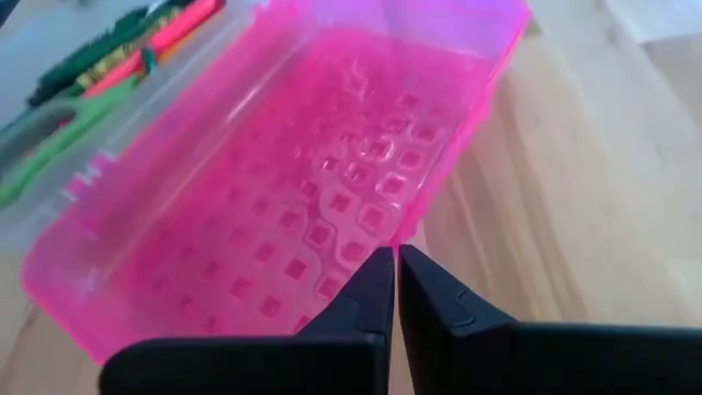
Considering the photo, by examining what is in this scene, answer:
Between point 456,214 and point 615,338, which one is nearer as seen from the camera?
point 615,338

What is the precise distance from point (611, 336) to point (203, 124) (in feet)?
0.639

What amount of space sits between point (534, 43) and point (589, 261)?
13.2 centimetres

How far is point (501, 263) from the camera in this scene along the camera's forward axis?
14.4cm

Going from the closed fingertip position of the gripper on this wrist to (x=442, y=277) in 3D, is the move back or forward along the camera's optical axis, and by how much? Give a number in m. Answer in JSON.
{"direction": "back", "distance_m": 0.028}

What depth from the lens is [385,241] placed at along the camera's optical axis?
152mm

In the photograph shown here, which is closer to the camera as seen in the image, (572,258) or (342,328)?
(342,328)

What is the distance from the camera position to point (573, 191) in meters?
0.155

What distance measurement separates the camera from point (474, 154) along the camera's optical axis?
0.568 feet

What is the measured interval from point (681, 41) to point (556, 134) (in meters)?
0.096

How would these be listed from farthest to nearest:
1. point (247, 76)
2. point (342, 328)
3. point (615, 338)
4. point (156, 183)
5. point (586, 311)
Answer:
point (247, 76) → point (156, 183) → point (586, 311) → point (342, 328) → point (615, 338)

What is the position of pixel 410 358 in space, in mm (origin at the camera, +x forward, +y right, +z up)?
(84, 13, -37)

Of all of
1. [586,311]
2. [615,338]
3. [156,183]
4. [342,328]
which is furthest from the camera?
[156,183]

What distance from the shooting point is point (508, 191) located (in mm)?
160

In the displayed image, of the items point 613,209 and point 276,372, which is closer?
point 276,372

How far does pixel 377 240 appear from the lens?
153 millimetres

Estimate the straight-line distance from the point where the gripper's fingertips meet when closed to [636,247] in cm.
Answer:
10.5

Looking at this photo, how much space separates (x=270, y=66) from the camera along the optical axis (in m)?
0.205

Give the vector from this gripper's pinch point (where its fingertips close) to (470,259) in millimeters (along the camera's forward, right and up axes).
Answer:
(38, 36, -6)

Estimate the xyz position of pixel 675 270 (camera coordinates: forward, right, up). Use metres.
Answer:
(0.133, 0.120, -0.027)

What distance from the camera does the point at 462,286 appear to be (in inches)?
2.97

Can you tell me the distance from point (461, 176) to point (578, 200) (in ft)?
0.164

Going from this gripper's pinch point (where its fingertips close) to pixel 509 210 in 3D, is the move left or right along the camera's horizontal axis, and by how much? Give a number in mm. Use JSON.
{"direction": "right", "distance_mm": 56}

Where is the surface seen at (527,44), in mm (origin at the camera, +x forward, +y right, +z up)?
(205, 99, 89)

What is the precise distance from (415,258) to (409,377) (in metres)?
0.059

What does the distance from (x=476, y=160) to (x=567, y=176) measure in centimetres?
4.0

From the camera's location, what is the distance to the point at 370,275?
3.24 inches
